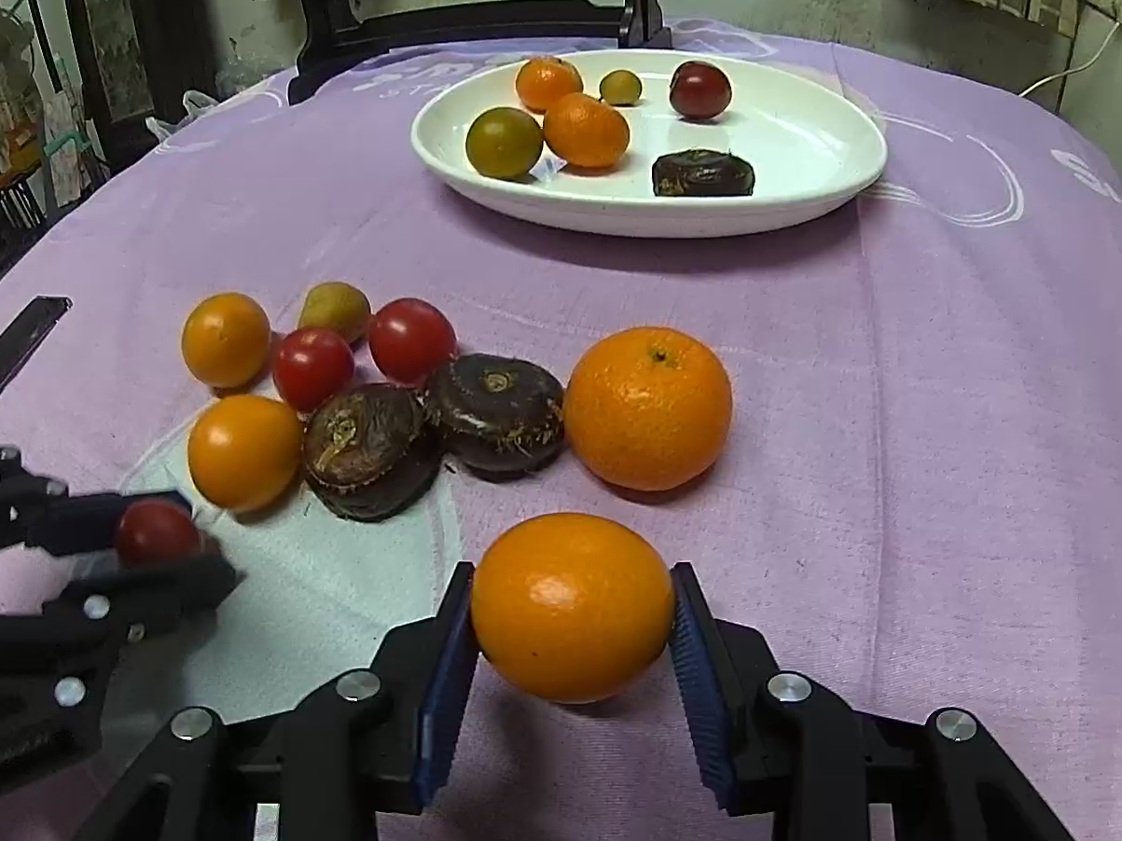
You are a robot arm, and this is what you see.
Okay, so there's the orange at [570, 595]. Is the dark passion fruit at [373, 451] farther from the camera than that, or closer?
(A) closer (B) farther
B
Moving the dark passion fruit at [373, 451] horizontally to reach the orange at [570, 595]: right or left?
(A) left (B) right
B
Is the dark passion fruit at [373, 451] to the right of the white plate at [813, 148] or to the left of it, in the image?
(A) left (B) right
A
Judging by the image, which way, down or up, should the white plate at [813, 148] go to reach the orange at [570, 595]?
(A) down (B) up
A
